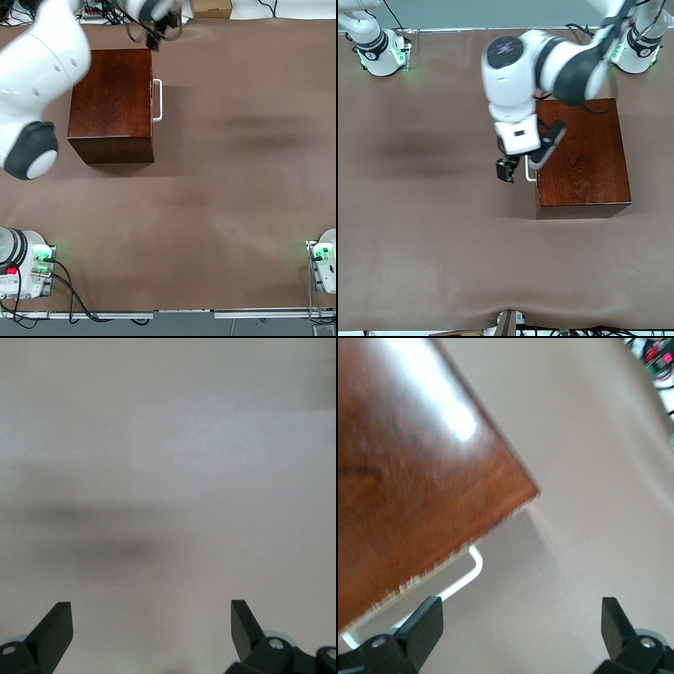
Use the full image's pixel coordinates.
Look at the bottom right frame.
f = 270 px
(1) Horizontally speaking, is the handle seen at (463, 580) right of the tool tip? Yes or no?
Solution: no
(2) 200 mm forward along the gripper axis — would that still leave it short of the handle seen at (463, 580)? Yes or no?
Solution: yes
